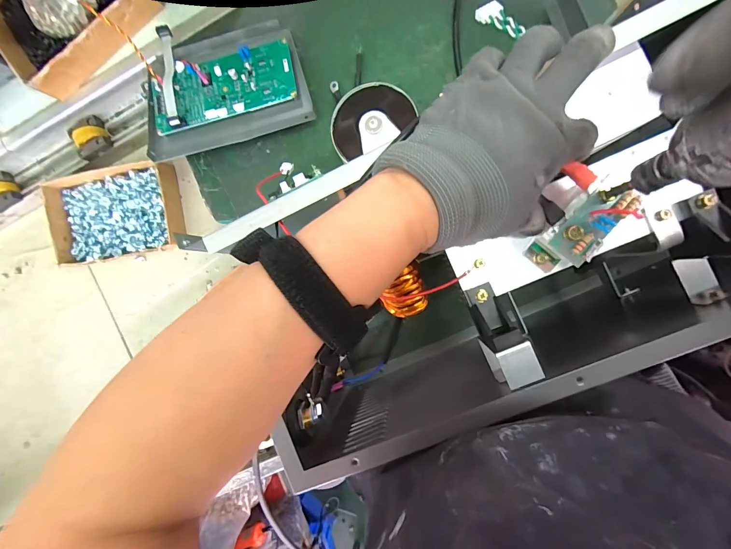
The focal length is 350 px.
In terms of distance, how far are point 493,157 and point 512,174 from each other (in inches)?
0.55

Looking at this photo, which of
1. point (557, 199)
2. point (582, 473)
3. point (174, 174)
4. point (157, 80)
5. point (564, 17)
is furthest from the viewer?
point (174, 174)

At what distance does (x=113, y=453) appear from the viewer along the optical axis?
139 mm

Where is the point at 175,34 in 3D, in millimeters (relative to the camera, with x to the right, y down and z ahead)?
(-277, -350, 506)

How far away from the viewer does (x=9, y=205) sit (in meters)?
0.606

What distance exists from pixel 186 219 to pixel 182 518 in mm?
551

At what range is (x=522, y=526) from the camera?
0.330 feet

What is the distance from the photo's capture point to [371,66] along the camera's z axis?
0.468m

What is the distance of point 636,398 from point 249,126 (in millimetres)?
505

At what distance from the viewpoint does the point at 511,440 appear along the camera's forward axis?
6.54 inches

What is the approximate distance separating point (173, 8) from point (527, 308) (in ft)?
2.172

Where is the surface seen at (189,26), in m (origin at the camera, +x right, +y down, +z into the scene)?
(-0.260, -0.366, 0.512)

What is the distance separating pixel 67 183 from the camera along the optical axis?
601 mm

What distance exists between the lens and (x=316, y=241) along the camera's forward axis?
0.168 m

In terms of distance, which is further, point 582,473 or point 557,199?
point 557,199

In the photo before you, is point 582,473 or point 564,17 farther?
point 564,17

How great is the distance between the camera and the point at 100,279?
0.638 m

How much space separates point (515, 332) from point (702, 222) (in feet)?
0.513

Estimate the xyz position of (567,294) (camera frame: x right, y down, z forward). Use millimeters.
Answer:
(265, 26, 456)

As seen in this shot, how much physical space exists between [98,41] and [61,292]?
0.442 metres

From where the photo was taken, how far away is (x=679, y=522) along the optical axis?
12.4 cm

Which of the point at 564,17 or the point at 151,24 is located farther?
the point at 151,24

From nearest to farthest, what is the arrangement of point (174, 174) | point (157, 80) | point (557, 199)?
point (557, 199) → point (157, 80) → point (174, 174)
